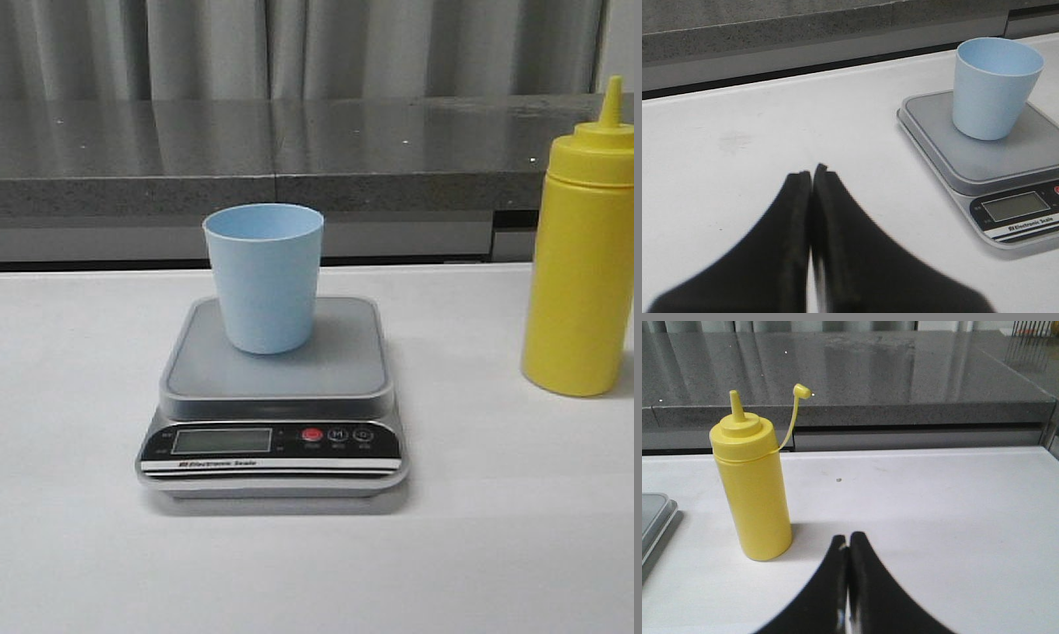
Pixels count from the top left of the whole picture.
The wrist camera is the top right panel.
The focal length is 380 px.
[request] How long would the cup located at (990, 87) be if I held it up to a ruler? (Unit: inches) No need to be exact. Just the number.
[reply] 4
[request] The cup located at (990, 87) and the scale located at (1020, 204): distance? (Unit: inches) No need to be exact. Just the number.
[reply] 4
